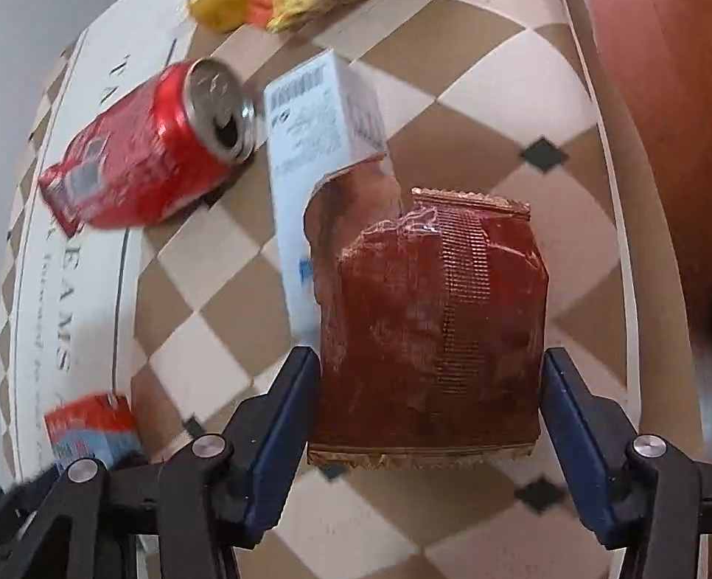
Operator: Can you measure the spot at x=609, y=46 to the spot at x=470, y=404? In m, please.
Robot: Roughly 0.677 meters.
Operator: Of the spot at x=156, y=382 and the spot at x=470, y=404, which has the smaller depth?
Robot: The spot at x=470, y=404.
Operator: So how far away from us is the spot at x=93, y=357 in this picture? In m, please.
Robot: Roughly 0.279 meters.
Operator: Of the spot at x=659, y=466 and the spot at x=609, y=46, which has the smaller depth?
Robot: The spot at x=659, y=466.
Operator: What's the range from the camera to the spot at x=353, y=392? In m, please.
Robot: Roughly 0.108 meters.
Operator: how far away is the spot at x=499, y=438 from the camera in this shot
In m, please.
Robot: Roughly 0.109 meters.
Operator: Measure how far the spot at x=156, y=382 and the spot at x=353, y=392 are from each other. In m, please.
Robot: Roughly 0.176 meters.
